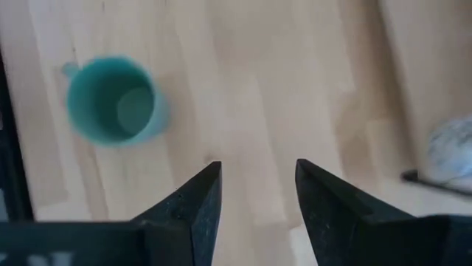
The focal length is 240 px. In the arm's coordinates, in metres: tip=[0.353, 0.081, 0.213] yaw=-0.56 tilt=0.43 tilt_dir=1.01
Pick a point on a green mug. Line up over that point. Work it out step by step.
Green mug: at (119, 111)
Where the gripper would land: (243, 158)
Error right in the picture ≈ -0.167 m
Error up in the picture ≈ 0.062 m
Picture right, in the arm's axes = (cos(yaw), sin(yaw)) = (cos(-0.56), sin(-0.56)) = (0.847, -0.531)
Picture up, in the arm's axes = (-sin(yaw), cos(yaw)) = (0.531, 0.847)
Move = error right · picture right + error up · picture up = -0.167 · (0.847, -0.531) + 0.062 · (0.531, 0.847) = (-0.109, 0.141) m
Goal = tip + move = (0.353, 0.081) + (-0.109, 0.141) = (0.244, 0.222) m
Length of the move = √((-0.109)² + 0.141²) = 0.178 m
Lined up before moving (within 0.02 m)? 0.178 ≥ 0.02, so no
